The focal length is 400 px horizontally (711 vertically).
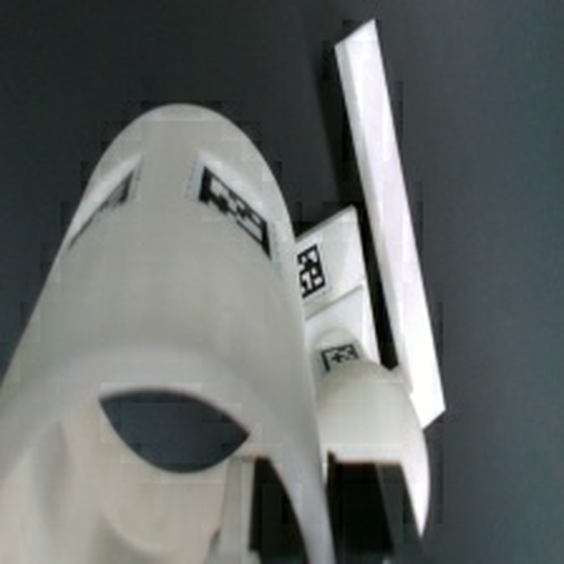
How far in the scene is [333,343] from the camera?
24.2 cm

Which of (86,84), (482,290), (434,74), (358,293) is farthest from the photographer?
(482,290)

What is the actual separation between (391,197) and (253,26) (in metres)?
0.118

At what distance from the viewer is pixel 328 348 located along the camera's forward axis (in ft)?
0.784

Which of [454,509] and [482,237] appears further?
[454,509]

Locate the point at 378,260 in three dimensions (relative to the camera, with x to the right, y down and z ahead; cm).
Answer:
(7.0, -0.7, 30.0)

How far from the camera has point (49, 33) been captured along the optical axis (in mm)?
264

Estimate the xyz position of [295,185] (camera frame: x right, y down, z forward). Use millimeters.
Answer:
(7, -39, 297)

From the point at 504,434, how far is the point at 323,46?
245mm

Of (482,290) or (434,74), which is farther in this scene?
(482,290)

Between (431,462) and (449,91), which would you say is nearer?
(449,91)

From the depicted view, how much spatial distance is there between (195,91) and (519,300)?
0.908 ft

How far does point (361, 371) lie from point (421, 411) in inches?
5.10

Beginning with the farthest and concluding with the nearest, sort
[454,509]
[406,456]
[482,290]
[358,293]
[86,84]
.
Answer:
1. [454,509]
2. [482,290]
3. [86,84]
4. [358,293]
5. [406,456]

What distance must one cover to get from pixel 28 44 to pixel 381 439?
262mm

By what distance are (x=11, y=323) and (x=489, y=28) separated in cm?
37.0

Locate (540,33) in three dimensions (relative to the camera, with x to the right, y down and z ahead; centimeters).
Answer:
(19.3, -10.4, 30.2)

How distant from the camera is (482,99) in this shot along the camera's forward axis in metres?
0.304

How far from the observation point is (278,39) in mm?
281

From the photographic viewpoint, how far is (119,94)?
274 millimetres

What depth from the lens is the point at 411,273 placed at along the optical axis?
0.937 feet

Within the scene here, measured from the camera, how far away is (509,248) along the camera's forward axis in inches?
12.77

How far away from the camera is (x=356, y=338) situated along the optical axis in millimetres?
246
